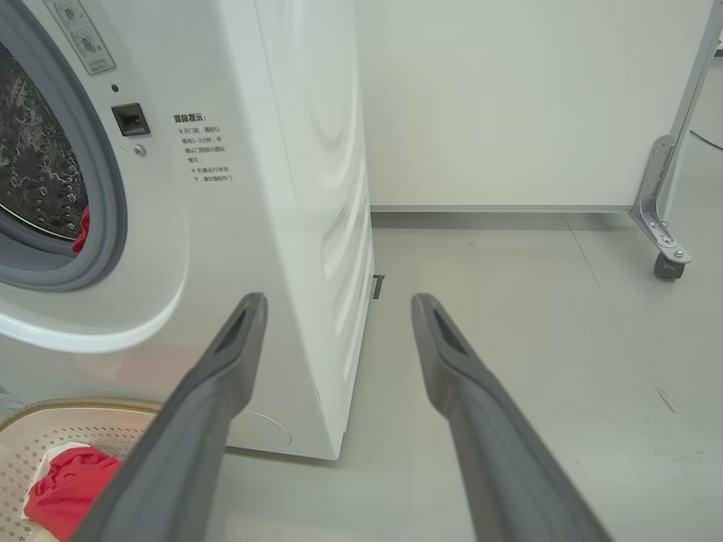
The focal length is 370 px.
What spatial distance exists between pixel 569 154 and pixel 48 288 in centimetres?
94.5

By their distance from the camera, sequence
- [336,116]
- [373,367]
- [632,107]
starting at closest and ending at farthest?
[336,116]
[373,367]
[632,107]

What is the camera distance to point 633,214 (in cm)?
88.9

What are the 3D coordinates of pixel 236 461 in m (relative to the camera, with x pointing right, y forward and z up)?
(-0.189, 0.516, -0.286)

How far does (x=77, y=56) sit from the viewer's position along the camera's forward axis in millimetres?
234

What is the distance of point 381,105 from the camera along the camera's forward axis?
82.4cm

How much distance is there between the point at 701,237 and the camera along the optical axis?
2.943ft

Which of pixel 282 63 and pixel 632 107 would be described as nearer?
pixel 282 63

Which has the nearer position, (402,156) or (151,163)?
(151,163)

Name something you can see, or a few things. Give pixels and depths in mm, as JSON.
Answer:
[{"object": "caster", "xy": [667, 263], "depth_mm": 766}]

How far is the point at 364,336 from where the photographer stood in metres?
0.713

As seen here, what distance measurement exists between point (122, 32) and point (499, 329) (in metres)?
0.686

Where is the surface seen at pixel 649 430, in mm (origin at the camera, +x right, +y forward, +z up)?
(402, 534, -223)

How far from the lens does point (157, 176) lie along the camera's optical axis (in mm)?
278

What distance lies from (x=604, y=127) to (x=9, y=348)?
1.086 m

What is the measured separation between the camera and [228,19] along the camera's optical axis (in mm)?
209

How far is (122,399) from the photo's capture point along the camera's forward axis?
45.9cm

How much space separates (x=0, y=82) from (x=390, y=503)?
2.467 feet
